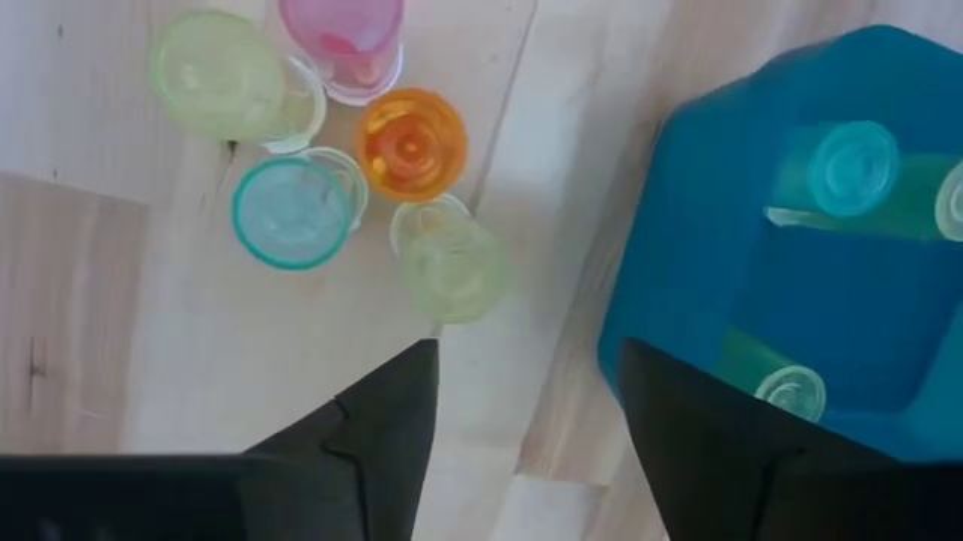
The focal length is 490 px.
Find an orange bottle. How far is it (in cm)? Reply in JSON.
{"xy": [413, 137], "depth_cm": 9.5}
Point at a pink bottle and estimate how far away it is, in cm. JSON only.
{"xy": [342, 30], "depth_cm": 8.8}
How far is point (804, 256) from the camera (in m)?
0.19
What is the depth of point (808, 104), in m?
0.11
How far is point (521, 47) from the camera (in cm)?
15.4
